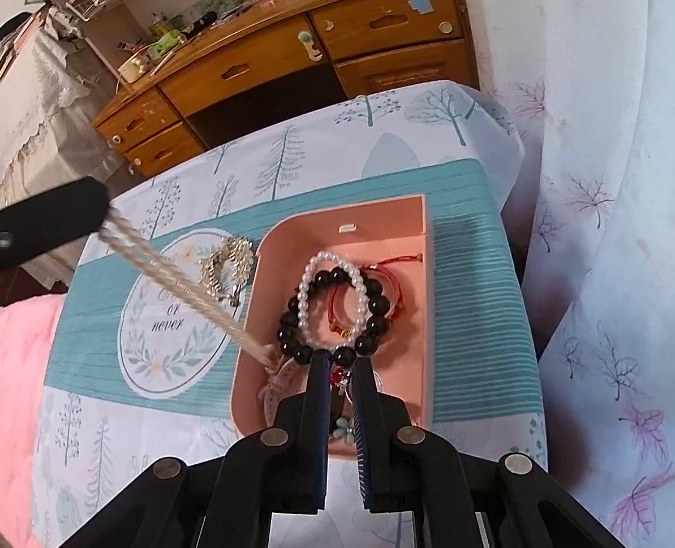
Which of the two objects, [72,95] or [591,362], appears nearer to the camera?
[591,362]

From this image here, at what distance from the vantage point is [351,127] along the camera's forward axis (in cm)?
39.5

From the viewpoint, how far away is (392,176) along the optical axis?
0.33 m

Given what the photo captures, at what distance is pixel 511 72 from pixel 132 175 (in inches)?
52.60

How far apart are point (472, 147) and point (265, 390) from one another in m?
0.29

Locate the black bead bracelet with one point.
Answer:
(331, 311)

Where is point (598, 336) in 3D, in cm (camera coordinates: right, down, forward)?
(26.6, 6.1, 27.5)

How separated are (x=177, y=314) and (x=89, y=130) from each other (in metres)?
1.17

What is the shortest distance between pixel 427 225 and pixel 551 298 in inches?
17.84

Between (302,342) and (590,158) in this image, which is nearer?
(302,342)

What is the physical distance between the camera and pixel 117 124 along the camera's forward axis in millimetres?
922

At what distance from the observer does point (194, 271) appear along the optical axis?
36.7cm

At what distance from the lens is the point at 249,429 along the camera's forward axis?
0.21 meters

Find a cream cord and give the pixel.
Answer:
[186, 285]

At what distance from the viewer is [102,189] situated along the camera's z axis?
0.301ft

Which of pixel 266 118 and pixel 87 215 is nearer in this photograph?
pixel 87 215

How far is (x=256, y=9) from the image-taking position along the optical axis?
2.610ft

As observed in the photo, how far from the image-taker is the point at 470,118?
365 mm

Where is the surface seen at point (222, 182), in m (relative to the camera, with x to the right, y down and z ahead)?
(-0.154, -0.124, 0.438)
